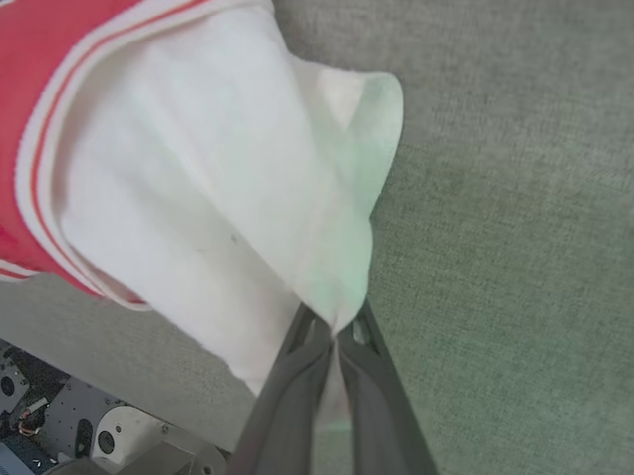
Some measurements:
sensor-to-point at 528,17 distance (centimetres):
12
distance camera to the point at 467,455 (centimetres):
14
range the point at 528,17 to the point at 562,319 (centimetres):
10
